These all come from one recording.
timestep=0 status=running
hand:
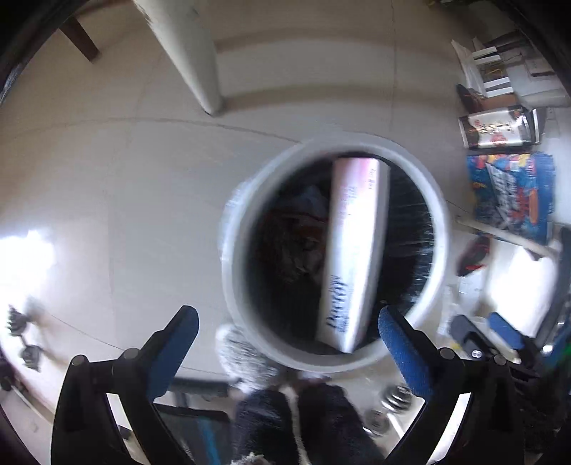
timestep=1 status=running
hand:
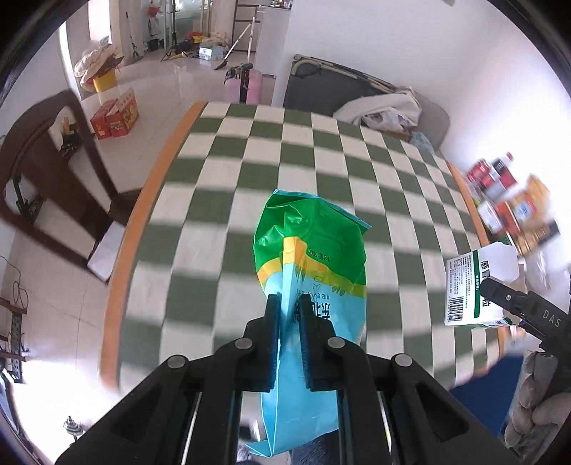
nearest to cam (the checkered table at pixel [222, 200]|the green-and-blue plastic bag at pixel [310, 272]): the green-and-blue plastic bag
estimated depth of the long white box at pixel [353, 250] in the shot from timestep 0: 218 millimetres
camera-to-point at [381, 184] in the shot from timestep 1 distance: 505 millimetres
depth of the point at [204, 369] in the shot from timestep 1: 63 millimetres
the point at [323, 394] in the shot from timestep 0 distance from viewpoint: 406 millimetres
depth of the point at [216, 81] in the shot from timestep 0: 243 millimetres
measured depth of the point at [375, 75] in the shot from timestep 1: 886 millimetres
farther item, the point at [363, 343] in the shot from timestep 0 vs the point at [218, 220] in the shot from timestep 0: the point at [218, 220] in the shot from timestep 0
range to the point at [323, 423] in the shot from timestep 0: 334 millimetres
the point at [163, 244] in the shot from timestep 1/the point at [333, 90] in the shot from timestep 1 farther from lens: the point at [333, 90] in the shot from timestep 1
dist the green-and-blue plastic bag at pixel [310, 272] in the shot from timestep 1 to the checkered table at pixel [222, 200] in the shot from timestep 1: 321 millimetres
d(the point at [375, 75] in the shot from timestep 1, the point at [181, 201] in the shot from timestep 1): 1221 millimetres
